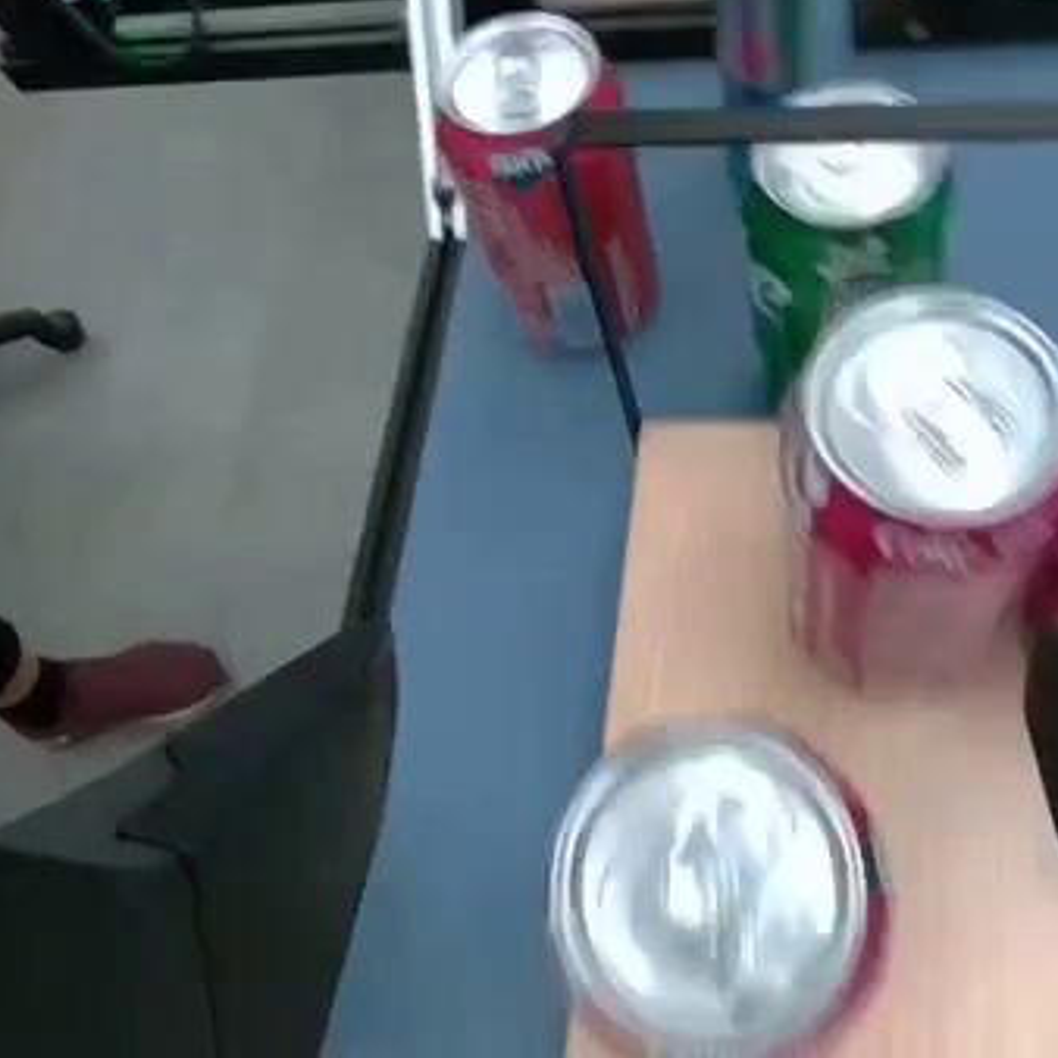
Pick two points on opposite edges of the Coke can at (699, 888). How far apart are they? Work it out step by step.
True span ~ 5.6 cm
Endpoints: (552, 888), (884, 888)
Span in pixels = 884 - 552 = 332 px
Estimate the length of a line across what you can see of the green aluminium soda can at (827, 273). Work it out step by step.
True span ~ 5.9 cm
Endpoints: (749, 273), (943, 273)
Span in pixels = 943 - 749 = 194 px
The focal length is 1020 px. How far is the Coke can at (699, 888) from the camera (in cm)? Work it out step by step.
Depth = focal length * true span / span in pixels = 1020 * 5.6 / 332 = 17.2 cm
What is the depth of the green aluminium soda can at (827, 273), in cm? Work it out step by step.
Depth = focal length * true span / span in pixels = 1020 * 5.9 / 194 = 31.0 cm
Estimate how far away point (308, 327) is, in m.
1.449
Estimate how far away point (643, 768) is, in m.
0.182
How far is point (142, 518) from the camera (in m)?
1.351
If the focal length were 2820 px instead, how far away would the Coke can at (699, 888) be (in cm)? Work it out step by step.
Depth = focal length * true span / span in pixels = 2820 * 5.6 / 332 = 47.6 cm
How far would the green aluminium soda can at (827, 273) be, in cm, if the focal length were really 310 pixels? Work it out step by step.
Depth = focal length * true span / span in pixels = 310 * 5.9 / 194 = 9.4 cm
